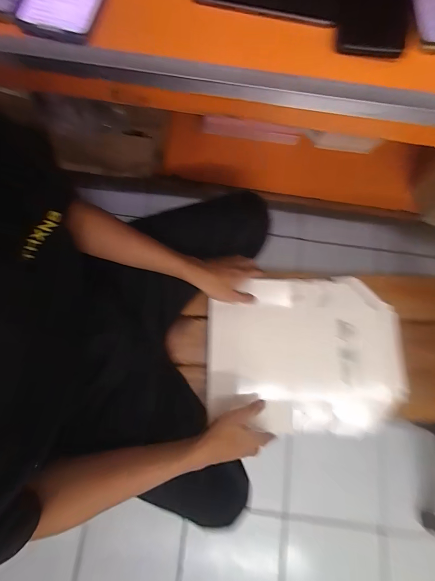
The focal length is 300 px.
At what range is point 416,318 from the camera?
68.2cm

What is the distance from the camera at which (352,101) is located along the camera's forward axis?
299mm

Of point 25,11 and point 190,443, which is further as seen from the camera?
point 190,443

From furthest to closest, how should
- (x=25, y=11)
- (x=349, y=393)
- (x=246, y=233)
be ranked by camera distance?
1. (x=349, y=393)
2. (x=246, y=233)
3. (x=25, y=11)

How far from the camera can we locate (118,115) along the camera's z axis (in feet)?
2.26

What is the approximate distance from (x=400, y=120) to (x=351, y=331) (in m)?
0.41

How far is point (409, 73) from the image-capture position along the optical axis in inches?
13.33

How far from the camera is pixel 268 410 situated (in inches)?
24.18

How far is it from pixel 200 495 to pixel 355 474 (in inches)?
25.62

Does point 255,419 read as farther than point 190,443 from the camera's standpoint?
Yes

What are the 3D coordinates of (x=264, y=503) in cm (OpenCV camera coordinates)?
(14.0, 64.0, 101.8)

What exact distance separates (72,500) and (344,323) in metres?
0.53

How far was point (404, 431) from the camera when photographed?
1.03 metres

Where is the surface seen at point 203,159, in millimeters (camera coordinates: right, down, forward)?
(-42, -397, 859)

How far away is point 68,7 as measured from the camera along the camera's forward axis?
280 millimetres

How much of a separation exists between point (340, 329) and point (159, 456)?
0.41 m

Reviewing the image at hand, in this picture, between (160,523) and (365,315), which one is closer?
(365,315)

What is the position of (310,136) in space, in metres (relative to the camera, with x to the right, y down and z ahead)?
(0.284, -0.476, 0.886)

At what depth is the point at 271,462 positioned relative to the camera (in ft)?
3.50

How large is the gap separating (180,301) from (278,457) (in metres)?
0.73

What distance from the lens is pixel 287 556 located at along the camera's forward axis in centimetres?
113.9

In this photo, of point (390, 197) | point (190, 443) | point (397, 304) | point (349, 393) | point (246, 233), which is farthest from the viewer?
point (390, 197)

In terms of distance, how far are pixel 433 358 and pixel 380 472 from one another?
1.806ft
